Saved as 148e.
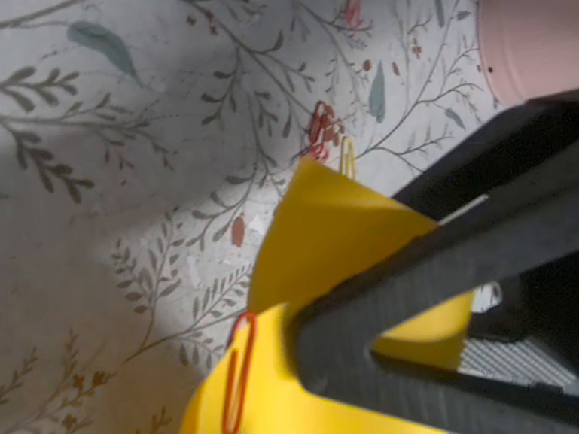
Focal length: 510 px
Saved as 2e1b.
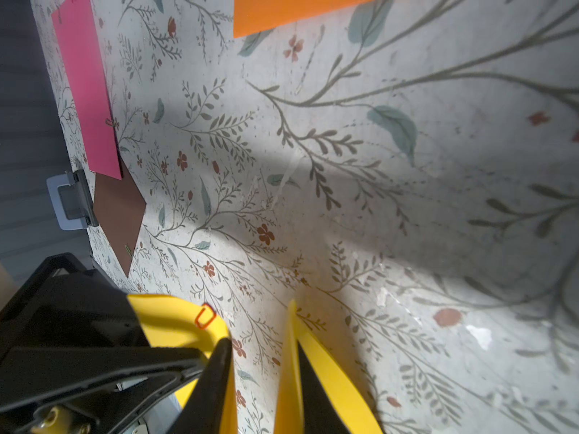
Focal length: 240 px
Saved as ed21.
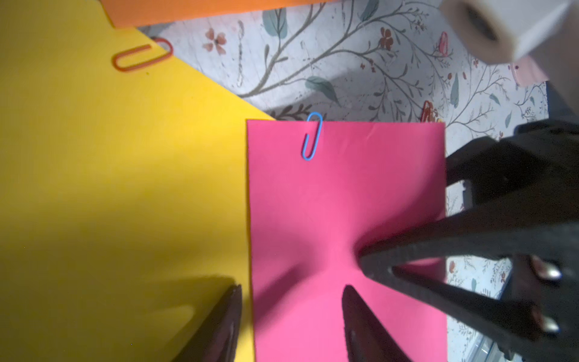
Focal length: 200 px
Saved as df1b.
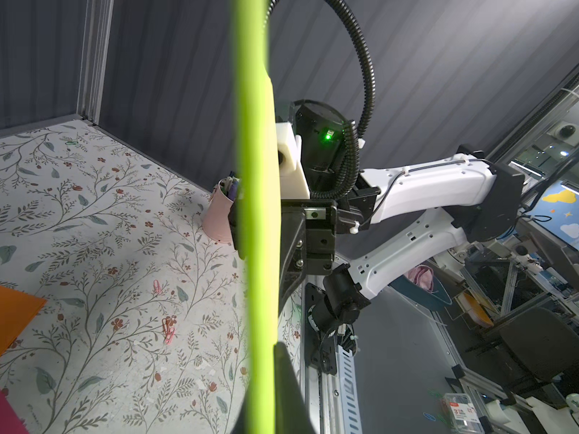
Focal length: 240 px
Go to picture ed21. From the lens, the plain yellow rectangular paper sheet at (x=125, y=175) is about 7.7 cm away.
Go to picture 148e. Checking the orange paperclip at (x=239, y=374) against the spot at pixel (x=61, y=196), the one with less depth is the orange paperclip at (x=239, y=374).
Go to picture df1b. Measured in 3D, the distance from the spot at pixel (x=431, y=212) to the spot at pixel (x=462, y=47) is 38.3 cm.
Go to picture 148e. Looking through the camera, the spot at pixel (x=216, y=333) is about 18.1 cm away.
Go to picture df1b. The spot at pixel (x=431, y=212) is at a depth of 45.6 cm.
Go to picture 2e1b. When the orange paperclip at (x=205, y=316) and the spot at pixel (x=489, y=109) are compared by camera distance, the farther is the orange paperclip at (x=205, y=316).
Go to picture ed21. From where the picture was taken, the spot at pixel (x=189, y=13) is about 8.6 cm away.
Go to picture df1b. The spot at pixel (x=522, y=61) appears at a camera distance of 57.6 cm.
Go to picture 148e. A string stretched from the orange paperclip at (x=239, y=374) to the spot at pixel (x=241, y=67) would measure 13.2 cm.
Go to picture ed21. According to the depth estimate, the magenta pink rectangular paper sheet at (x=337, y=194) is 11.1 cm from the camera.
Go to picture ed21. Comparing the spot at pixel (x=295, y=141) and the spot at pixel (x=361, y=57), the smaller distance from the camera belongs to the spot at pixel (x=295, y=141).
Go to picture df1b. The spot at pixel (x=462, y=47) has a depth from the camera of 56.8 cm.
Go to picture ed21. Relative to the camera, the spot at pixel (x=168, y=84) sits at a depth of 8.3 cm.
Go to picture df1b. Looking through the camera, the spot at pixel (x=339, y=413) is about 44.2 cm away.
